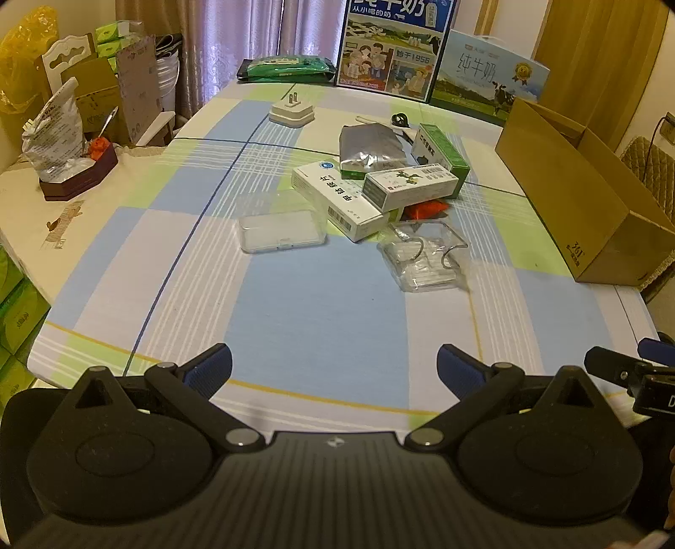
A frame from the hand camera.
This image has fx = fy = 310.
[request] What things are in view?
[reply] In view are small white and green boxes, a clear plastic container, a silver pouch, a clear packet, a red packet, a white plug-like block and a cardboard box on a checked tablecloth.
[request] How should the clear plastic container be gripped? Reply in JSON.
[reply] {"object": "clear plastic container", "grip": "by opposite sides", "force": "gentle", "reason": "thin plastic may bend or crack"}
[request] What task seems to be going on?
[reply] The gripper seems to be about to pick up or sort the small items on the table.
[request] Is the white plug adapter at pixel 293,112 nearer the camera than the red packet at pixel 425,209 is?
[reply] no
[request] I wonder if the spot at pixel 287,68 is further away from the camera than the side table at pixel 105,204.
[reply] no
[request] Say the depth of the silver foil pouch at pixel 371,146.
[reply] 0.367 meters
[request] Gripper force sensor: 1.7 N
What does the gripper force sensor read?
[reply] The gripper force sensor reads 1.7 N.
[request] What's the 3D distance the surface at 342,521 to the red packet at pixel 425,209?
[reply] 0.348 meters
